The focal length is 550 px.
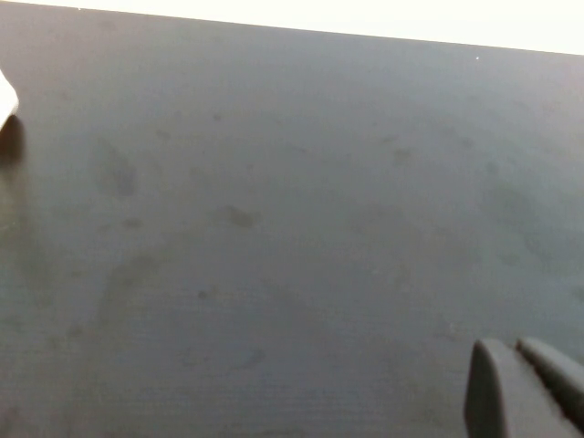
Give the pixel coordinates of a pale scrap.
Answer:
(6,101)

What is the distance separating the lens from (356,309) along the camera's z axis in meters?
0.32

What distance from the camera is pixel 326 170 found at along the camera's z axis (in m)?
0.41

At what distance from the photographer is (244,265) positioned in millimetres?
327

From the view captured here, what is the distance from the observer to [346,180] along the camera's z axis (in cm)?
40.2

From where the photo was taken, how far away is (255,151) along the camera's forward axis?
0.41 m

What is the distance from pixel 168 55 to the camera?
498 millimetres

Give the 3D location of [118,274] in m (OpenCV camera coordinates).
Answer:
(-0.095, 0.024, 0.308)

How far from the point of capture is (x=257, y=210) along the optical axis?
363mm

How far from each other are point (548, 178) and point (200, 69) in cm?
30.4

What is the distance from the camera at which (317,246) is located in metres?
0.35

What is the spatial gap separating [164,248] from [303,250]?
8.4 centimetres

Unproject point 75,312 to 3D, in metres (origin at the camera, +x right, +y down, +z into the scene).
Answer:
(-0.110, 0.042, 0.286)

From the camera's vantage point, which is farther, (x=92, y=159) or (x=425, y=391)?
(x=92, y=159)

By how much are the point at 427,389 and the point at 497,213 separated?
16.7cm

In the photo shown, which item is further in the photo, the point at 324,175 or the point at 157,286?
the point at 324,175

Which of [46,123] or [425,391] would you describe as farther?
[46,123]

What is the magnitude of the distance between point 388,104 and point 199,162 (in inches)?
7.58
